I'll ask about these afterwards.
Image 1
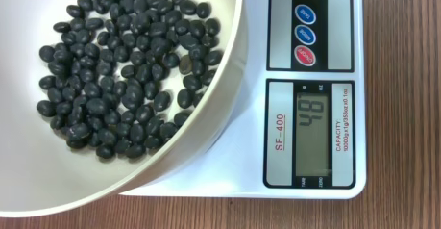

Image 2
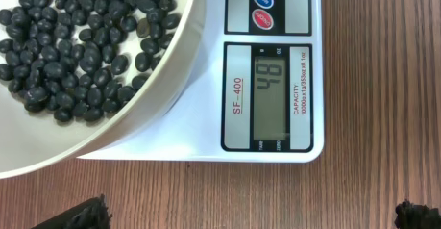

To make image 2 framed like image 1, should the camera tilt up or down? up
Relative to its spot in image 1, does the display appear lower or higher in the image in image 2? higher
